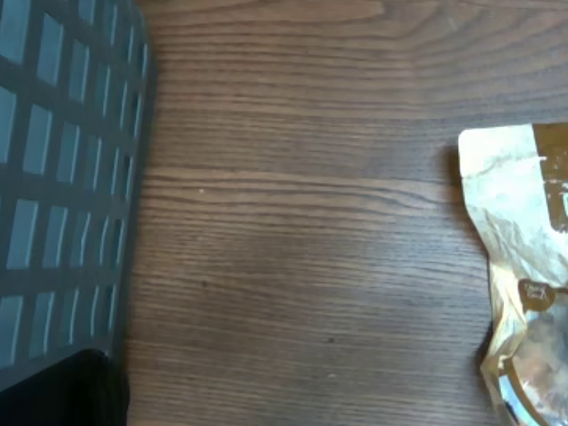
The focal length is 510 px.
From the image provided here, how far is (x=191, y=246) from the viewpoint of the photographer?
0.343 meters

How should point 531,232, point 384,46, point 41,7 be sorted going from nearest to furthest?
point 41,7
point 531,232
point 384,46

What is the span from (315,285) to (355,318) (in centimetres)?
3.3

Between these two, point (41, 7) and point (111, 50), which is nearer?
point (41, 7)

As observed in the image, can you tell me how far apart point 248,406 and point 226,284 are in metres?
0.077

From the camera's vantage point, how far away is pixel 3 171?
7.73 inches

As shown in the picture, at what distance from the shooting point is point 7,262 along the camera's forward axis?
0.205m

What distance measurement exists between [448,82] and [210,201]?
17.6cm

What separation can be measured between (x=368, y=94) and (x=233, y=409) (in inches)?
8.64

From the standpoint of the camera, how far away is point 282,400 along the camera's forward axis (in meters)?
0.323

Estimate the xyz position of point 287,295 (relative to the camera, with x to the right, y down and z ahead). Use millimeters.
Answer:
(3, 52, 329)

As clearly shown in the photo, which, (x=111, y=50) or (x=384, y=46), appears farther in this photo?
(x=384, y=46)

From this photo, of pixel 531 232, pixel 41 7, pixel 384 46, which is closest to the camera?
pixel 41 7

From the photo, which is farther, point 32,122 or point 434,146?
point 434,146

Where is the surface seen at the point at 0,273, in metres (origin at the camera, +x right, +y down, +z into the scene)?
(-0.101, 0.022, 0.201)

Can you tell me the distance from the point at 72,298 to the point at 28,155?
3.28 inches

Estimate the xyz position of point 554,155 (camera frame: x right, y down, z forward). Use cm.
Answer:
(15.4, -3.2, 26.9)

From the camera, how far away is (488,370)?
283 millimetres

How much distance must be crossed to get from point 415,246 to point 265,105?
0.136 meters

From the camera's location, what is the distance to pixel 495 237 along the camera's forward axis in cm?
28.1

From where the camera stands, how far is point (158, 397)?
0.338m

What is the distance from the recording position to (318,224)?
330 millimetres

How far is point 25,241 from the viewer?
0.215 meters
